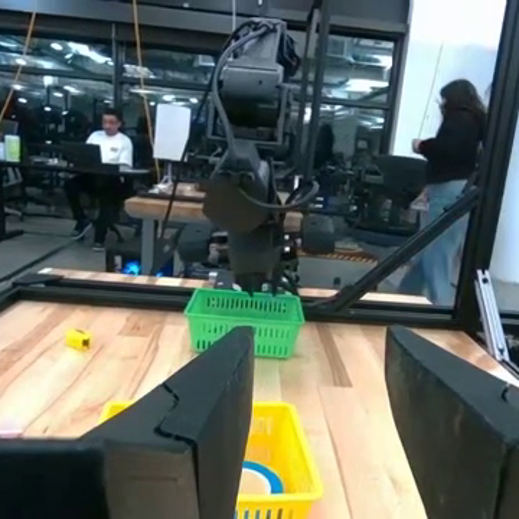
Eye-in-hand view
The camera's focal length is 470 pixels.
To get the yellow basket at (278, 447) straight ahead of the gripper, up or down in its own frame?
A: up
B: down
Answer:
B
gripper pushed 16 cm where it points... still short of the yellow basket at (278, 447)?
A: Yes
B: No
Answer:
A
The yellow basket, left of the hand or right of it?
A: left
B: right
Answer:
A
